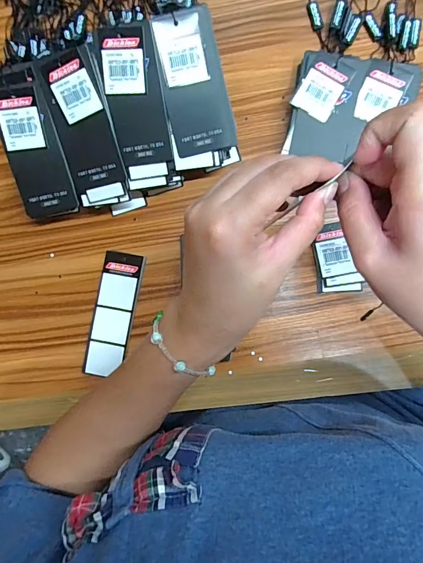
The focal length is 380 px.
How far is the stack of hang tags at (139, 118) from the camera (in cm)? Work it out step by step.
Opposite edges: (119, 26), (155, 195)
True span: about 15.3 cm
Apparent span = sqrt((155 - 119)^2 + (195 - 26)^2) = 173 px
Distance = focal length * true span / apparent span = 380 * 15.3 / 173 = 33.6 cm
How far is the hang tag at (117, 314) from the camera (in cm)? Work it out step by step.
Opposite edges: (127, 253), (100, 377)
True span: about 12.3 cm
Apparent span = sqrt((127 - 100)^2 + (377 - 253)^2) = 127 px
Distance = focal length * true span / apparent span = 380 * 12.3 / 127 = 36.8 cm
